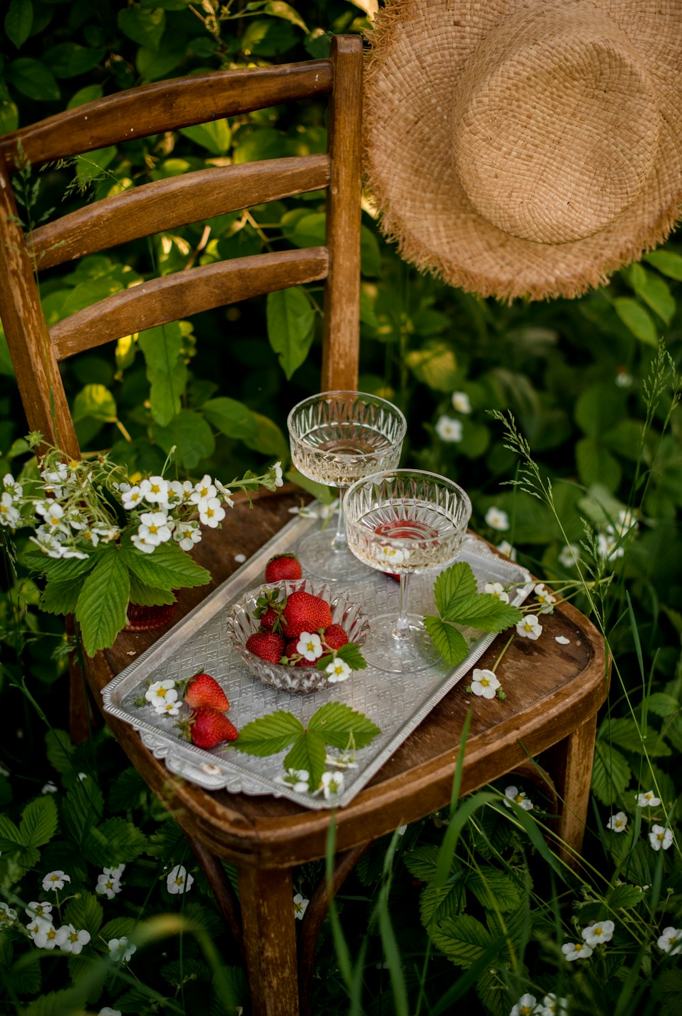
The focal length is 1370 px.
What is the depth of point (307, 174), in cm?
113.5
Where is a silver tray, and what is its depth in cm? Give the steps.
Pixel: (263, 700)
Edges: (114, 715), (532, 587)
Apparent size = sqrt((532 - 114)^2 + (715 - 587)^2) = 437 px
True size: about 33.3 cm
Depth = focal length * true size / apparent size = 1370 * 33.3 / 437 = 104.4 cm
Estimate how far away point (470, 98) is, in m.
1.10
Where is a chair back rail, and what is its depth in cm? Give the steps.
Pixel: (176, 205)
Edges: (33, 244), (329, 163)
Apparent size = sqrt((329 - 33)^2 + (244 - 163)^2) = 307 px
True size: about 24.1 cm
Depth = focal length * true size / apparent size = 1370 * 24.1 / 307 = 107.5 cm
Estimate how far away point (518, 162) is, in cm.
115.0
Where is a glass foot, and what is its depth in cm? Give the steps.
Pixel: (399, 645)
Edges: (367, 637), (442, 659)
Apparent size = sqrt((442 - 367)^2 + (659 - 637)^2) = 78 px
True size: about 6.2 cm
Depth = focal length * true size / apparent size = 1370 * 6.2 / 78 = 108.9 cm
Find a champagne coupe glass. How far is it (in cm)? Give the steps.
Pixel: (406, 549)
Edges: (398, 673), (408, 470)
Apparent size = sqrt((408 - 398)^2 + (673 - 470)^2) = 203 px
True size: about 16.2 cm
Depth = focal length * true size / apparent size = 1370 * 16.2 / 203 = 109.3 cm
